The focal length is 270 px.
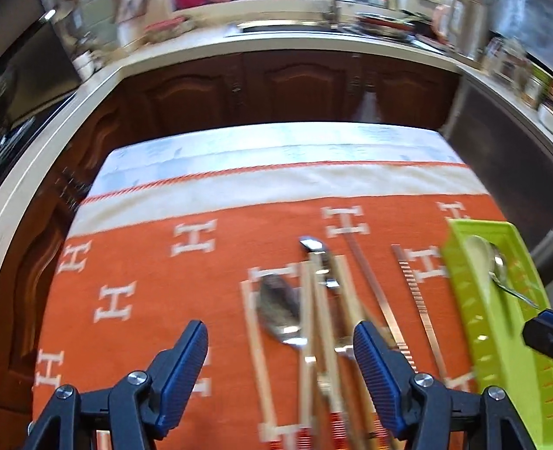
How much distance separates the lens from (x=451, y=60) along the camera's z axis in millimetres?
664

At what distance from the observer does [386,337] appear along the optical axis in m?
0.21

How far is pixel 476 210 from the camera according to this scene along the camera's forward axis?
326mm

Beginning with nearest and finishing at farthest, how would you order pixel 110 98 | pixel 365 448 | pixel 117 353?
1. pixel 365 448
2. pixel 117 353
3. pixel 110 98

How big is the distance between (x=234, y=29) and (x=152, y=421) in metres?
1.06

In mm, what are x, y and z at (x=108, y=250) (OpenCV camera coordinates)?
(-206, 26, 284)

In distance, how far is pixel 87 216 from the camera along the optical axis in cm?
32.4

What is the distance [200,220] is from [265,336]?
0.517ft

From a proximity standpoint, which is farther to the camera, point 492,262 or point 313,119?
point 313,119

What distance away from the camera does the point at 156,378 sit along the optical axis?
0.232 ft

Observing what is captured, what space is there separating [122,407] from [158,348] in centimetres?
18.2

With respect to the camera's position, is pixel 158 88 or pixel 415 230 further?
pixel 158 88

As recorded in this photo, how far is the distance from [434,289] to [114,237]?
38.4cm

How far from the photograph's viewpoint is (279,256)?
276mm

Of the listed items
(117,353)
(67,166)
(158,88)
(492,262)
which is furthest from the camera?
(158,88)

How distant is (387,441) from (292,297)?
15.2cm

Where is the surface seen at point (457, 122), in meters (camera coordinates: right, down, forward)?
(0.639, -0.388, 0.755)

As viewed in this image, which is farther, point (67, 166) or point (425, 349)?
point (67, 166)

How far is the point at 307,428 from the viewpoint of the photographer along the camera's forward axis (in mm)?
166

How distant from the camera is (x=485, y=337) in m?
0.18

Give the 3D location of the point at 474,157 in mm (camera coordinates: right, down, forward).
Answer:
(656, -248, 703)

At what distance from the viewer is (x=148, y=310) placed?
23.6 cm

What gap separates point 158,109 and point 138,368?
29.60 inches
